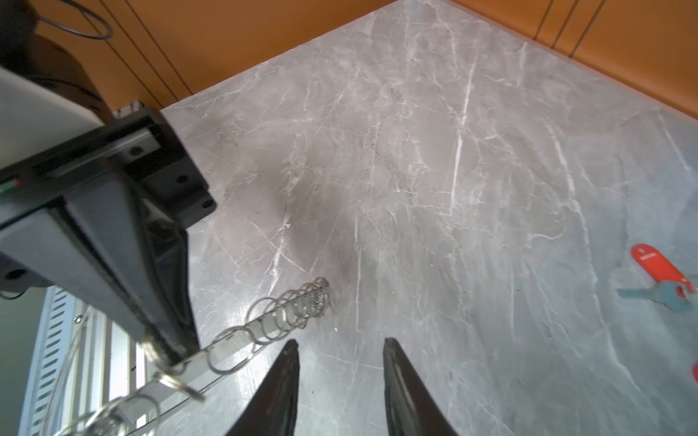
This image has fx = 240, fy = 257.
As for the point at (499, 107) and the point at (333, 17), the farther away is the point at (333, 17).
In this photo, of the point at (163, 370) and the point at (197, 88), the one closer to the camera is the point at (163, 370).
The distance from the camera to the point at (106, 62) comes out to 483 mm.
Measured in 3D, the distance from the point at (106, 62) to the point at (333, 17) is 490 mm.
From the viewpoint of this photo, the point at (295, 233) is 319 mm away.
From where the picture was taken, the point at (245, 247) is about 321 mm away.
